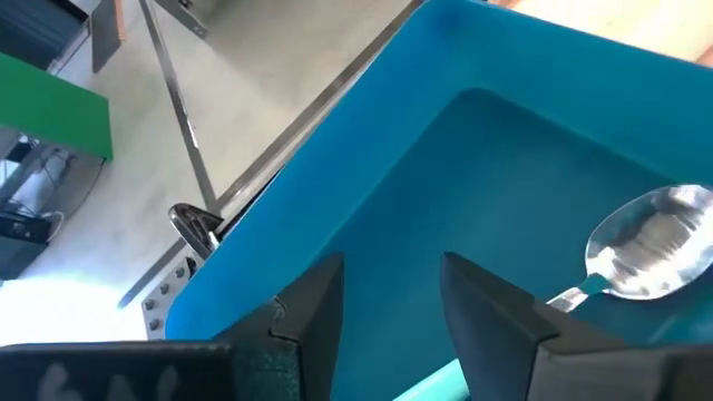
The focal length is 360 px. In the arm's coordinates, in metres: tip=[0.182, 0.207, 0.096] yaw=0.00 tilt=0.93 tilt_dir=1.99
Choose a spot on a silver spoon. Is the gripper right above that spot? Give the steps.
Silver spoon: pixel (645, 245)
Going straight down, the gripper lands at: (477, 319)
Error right in the picture ~ 0.080 m
Error up in the picture ~ 0.022 m
Picture right, in the arm's axes = (cos(yaw), sin(yaw)) = (cos(0.00), sin(0.00)) = (1.000, 0.000)
Picture up, in the arm's axes = (-sin(yaw), cos(yaw)) = (0.000, 1.000)
Move = error right * picture right + error up * picture up = 0.080 * (1.000, 0.000) + 0.022 * (0.000, 1.000) = (0.080, 0.022) m
New position = tip + move = (0.182, 0.207) + (0.080, 0.022) = (0.262, 0.229) m
Length of the move = sqrt(0.080**2 + 0.022**2) = 0.083 m
Lined up (within 0.02 m)? 0.083 >= 0.02, so no
